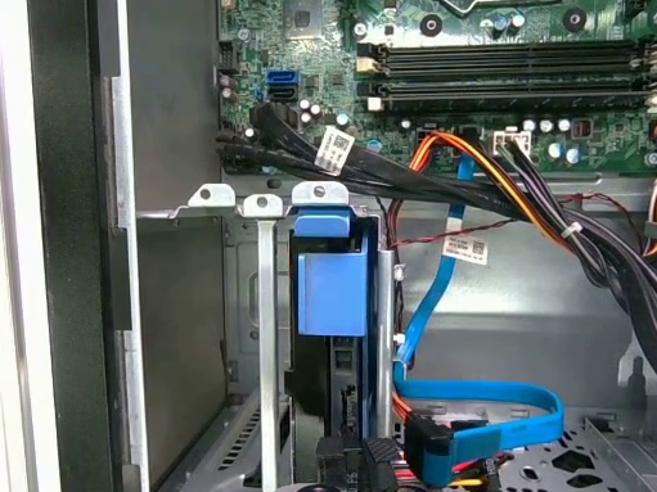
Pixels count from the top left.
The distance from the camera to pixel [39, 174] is 150 millimetres.
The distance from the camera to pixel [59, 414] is 155 millimetres.
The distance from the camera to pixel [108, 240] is 153 millimetres.
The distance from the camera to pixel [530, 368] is 312 millimetres.
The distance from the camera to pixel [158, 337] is 215 millimetres.
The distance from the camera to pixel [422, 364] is 320 millimetres.
